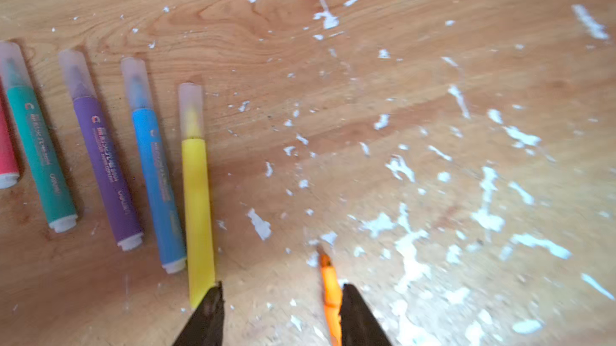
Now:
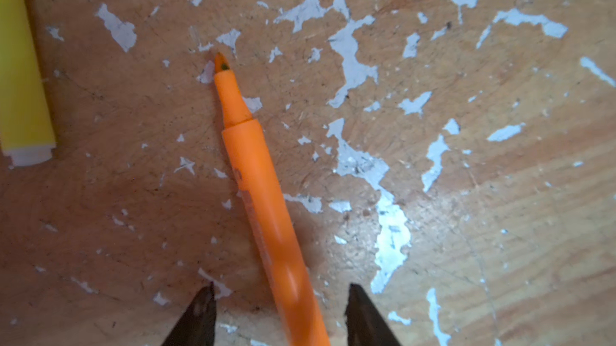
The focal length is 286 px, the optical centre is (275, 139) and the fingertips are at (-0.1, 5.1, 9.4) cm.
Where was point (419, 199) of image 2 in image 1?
out of view
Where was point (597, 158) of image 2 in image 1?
out of view
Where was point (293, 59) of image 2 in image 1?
[371, 256]
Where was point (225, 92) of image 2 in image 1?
[328, 282]
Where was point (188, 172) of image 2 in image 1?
[296, 328]
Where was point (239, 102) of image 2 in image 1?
[336, 289]
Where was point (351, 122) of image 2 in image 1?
[410, 304]
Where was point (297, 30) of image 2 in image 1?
[374, 236]
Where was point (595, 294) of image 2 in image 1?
out of view
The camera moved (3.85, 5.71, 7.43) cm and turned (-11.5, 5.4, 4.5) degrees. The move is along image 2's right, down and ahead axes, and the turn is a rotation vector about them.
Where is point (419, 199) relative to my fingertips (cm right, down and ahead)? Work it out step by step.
Same point in image 1: out of view, so can't triangulate
Depth ≈ 12.1 cm
Right of the camera = (x − centre x) × depth / focal length = (419 − 275) × 12.1 / 286 = 6.1 cm
Down from the camera = (y − centre y) × depth / focal length = (199 − 139) × 12.1 / 286 = 2.5 cm
From the fingertips = (right, down, depth) − fingertips = (6.1, 2.5, 12.1) − (-0.1, 5.1, 9.4) = (6.2, -2.6, 2.7) cm
Would the fingertips close on that exact spot? no
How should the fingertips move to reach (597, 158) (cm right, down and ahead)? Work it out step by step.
Same point in image 1: out of view, so can't triangulate
Depth ≈ 12.3 cm
Right of the camera = (x − centre x) × depth / focal length = (597 − 275) × 12.3 / 286 = 13.8 cm
Down from the camera = (y − centre y) × depth / focal length = (158 − 139) × 12.3 / 286 = 0.8 cm
From the fingertips = (right, down, depth) − fingertips = (13.8, 0.8, 12.3) − (-0.1, 5.1, 9.4) = (13.9, -4.3, 2.9) cm
Would the fingertips close on that exact spot? no
